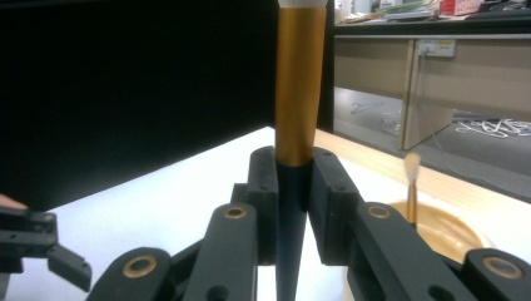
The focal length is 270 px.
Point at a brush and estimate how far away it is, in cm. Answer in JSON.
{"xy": [301, 82], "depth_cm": 8.2}
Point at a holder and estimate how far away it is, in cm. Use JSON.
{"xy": [441, 232], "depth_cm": 22.2}
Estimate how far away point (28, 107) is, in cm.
51.7
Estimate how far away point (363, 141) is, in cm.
190.0
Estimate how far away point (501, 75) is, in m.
1.186
